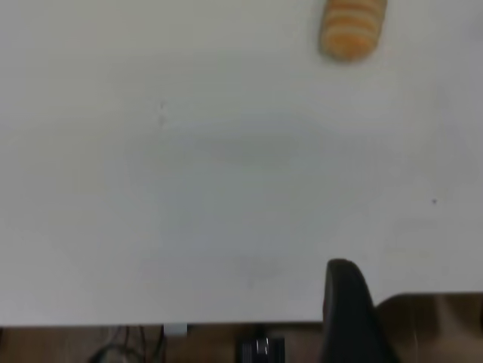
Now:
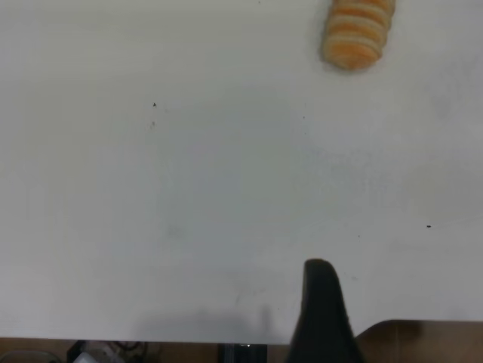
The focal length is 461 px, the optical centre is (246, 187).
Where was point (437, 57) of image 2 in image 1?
[431, 44]
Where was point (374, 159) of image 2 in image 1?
[377, 143]
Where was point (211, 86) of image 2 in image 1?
[217, 82]
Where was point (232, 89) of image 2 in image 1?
[236, 84]
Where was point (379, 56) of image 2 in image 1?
[376, 45]
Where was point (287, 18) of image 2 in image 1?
[285, 16]
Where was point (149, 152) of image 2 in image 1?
[161, 146]
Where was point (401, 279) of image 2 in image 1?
[409, 255]
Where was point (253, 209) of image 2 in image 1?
[263, 194]
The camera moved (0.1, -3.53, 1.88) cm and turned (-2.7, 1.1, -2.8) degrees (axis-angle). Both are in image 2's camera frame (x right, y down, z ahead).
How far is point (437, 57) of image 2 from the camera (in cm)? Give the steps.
Match in image 1: (431, 44)
Lens distortion: small
Without the rotation = (431, 44) rotated by (2.7, -1.1, 2.8) degrees = (431, 30)
Parallax in y = 30 − 57 = -27 px
Pixels from centre = 30 − 187 = -157 px
Depth = (focal length × move down − pixels from centre × move ahead) / parallax = (461 × (-3.53) − (-157) × 1.88) / (-27) = (-1627.33 − (-295.16)) / (-27) = -1332.17 / (-27) = 49.3 cm
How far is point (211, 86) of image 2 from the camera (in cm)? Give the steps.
Match in image 1: (217, 82)
Lens distortion: small
Without the rotation = (217, 82) rotated by (2.7, -1.1, 2.8) degrees = (213, 57)
Parallax in y = 57 − 86 = -29 px
Pixels from centre = 57 − 187 = -130 px
Depth = (focal length × move down − pixels from centre × move ahead) / parallax = (461 × (-3.53) − (-130) × 1.88) / (-29) = (-1627.33 − (-244.4)) / (-29) = -1382.93 / (-29) = 47.7 cm
